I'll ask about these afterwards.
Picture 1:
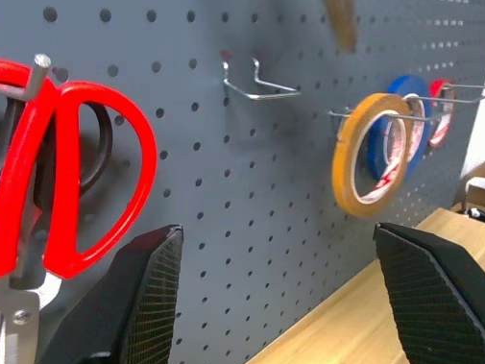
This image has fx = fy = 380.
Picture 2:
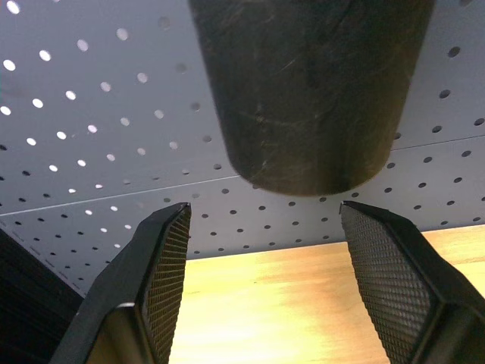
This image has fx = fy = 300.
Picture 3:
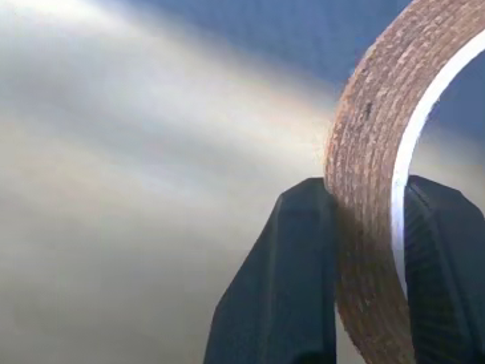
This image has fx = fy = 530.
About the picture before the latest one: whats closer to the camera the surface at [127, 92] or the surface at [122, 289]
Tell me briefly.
It's the surface at [122, 289].
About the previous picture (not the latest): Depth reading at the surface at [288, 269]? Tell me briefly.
26.7 cm, roughly.
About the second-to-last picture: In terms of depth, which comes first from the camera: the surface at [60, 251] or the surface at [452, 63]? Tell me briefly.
That's the surface at [452, 63].
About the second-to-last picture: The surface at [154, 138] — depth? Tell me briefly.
About 19.8 cm from the camera.
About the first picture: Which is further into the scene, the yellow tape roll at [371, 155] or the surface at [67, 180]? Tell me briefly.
That would be the yellow tape roll at [371, 155].
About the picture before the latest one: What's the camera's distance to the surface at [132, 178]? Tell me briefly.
The depth is 22.4 cm.
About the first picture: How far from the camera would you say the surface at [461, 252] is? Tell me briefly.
It's about 7.7 cm away.
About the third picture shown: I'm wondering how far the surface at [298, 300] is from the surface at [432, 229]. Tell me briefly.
roughly 2.5 cm
